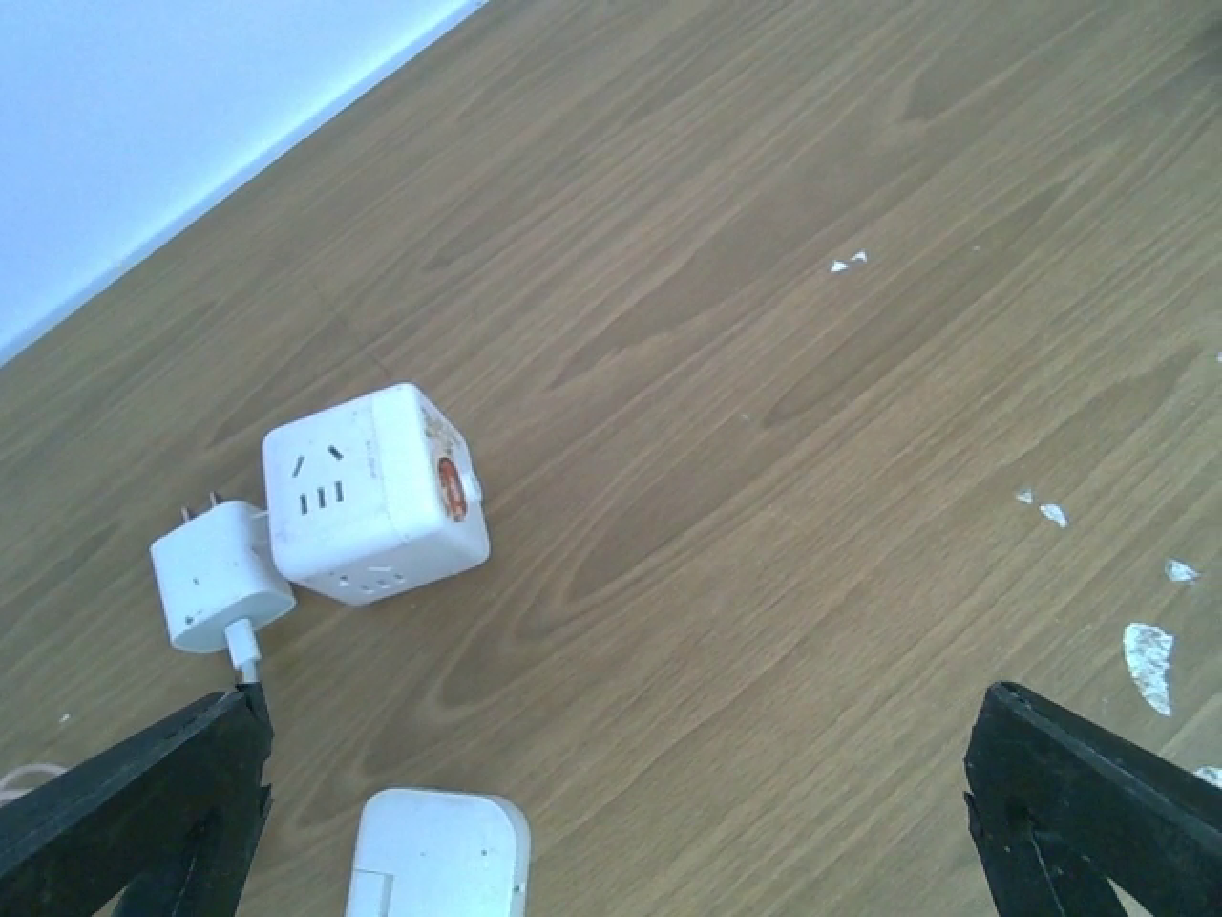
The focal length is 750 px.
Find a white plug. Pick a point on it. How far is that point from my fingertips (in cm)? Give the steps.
Where the fingertips would meet: at (614, 735), depth ≈ 9.5 cm
White plug: at (375, 514), depth ≈ 23.7 cm
Ahead = object depth - fingertip depth = 23.7 - 9.5 = 14.2 cm
Right of the fingertips ≈ -7.4 cm
Down from the fingertips ≈ -1.9 cm
Total distance = √(ahead² + right² + down²) = √(14.2² + (-7.4)² + (-1.9)²) = 16.1 cm
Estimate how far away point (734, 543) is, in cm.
26.9
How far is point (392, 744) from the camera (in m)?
0.266
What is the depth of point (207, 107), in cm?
37.6
